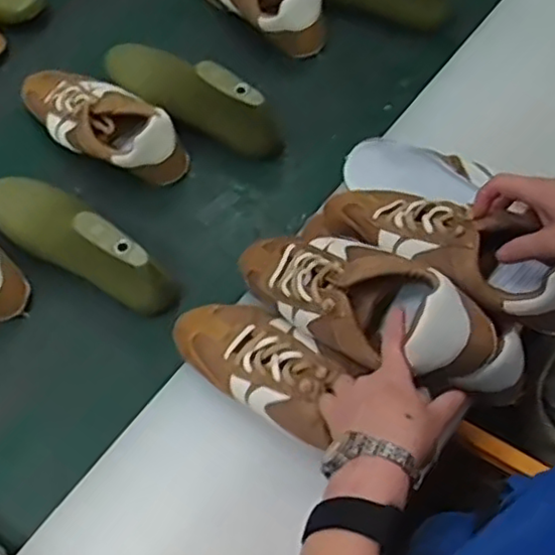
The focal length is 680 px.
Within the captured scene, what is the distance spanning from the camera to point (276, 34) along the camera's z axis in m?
0.91

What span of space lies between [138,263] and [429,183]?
12.12 inches

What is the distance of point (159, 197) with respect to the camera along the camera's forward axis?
0.82 meters

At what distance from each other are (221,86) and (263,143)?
0.08 m

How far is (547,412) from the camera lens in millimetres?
679

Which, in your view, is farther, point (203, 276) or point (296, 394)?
point (203, 276)

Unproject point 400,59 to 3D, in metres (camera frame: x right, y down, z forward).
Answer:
(0.158, -0.280, 0.882)

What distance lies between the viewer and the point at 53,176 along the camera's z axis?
2.748 ft

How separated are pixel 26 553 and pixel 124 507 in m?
0.09

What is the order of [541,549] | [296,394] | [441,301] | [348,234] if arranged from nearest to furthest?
[541,549], [441,301], [296,394], [348,234]

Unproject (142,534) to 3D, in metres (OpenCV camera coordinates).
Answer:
(-0.115, 0.219, 0.570)

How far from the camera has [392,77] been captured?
884 mm

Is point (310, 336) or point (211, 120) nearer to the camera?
point (310, 336)

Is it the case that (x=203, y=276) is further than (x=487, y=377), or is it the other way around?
(x=203, y=276)

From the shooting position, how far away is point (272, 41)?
3.075 feet

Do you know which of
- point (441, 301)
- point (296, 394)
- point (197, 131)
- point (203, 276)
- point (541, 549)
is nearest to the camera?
point (541, 549)

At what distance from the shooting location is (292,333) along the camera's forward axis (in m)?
0.60

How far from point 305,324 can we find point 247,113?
1.035ft

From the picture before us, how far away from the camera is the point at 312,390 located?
55.1 centimetres

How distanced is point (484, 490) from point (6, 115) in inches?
29.31

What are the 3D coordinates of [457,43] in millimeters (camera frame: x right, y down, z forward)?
(245, -317, 931)

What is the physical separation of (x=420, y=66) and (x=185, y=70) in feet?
1.00

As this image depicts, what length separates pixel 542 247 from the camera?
0.52m
